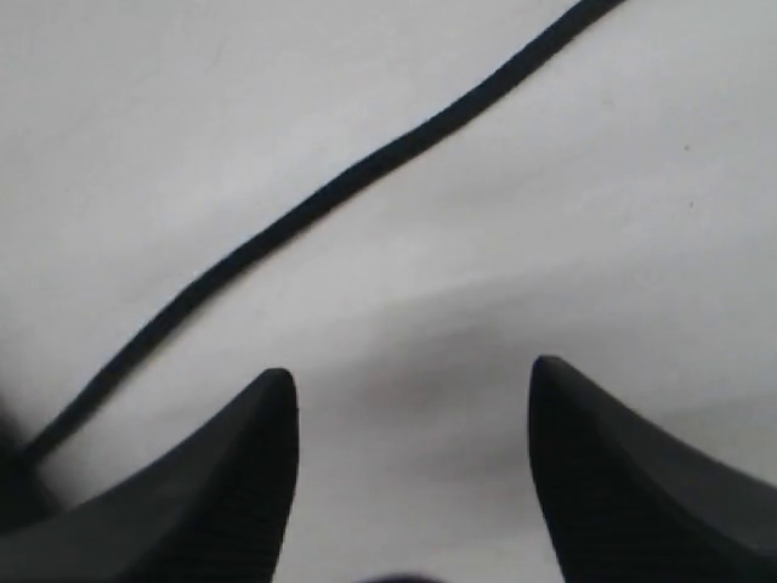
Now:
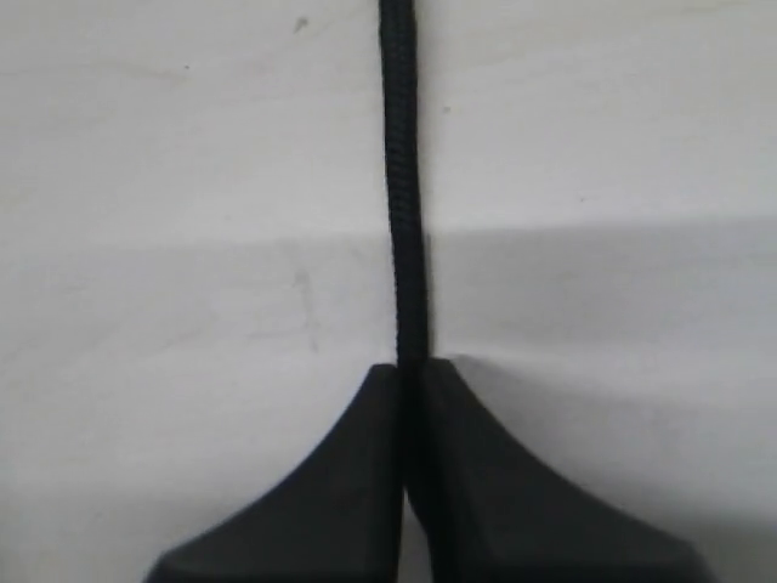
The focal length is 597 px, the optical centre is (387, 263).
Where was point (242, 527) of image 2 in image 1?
on the gripper
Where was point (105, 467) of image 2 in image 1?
[44, 247]
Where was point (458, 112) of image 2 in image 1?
out of view
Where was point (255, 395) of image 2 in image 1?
[131, 157]
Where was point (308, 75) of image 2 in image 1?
out of view
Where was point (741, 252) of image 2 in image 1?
out of view
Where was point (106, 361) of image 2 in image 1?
[17, 172]
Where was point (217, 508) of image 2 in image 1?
[133, 245]
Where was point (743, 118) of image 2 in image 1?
out of view
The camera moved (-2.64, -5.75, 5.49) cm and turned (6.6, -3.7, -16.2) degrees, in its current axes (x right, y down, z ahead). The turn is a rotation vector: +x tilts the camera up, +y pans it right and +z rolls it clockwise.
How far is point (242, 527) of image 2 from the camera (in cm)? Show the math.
Same point in image 1: it moves with the camera, so can't triangulate
Depth: about 6.3 cm
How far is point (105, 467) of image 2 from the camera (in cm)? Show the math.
Same point in image 1: (44, 247)
Lens distortion: small
With the camera's turn undone = (44, 247) rotated by (-6.6, 3.7, 16.2) degrees = (102, 228)
Shift in y = 228 - 467 = -239 px
Pixels from centre = 228 - 263 = -35 px
Depth = (focal length * move down - pixels from centre * move ahead) / shift = (597 * (-5.75) - (-35) * 5.49) / (-239) = (-3432.75 - (-192.15)) / (-239) = -3240.6 / (-239) = 13.6 cm
